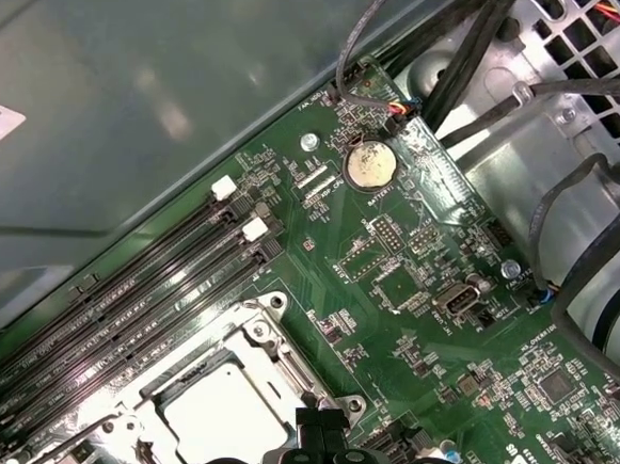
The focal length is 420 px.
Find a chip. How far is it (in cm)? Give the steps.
Pixel: (556, 385)
Opposite edges: (549, 375), (564, 397)
Apparent size = sqrt((564 - 549)^2 + (397 - 375)^2) = 27 px
Actual size: about 1.1 cm
Distance from the camera = focal length * actual size / apparent size = 420 * 1.1 / 27 = 17.1 cm
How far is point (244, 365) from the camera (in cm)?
17.7
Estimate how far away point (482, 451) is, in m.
0.180
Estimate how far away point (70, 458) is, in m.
0.180
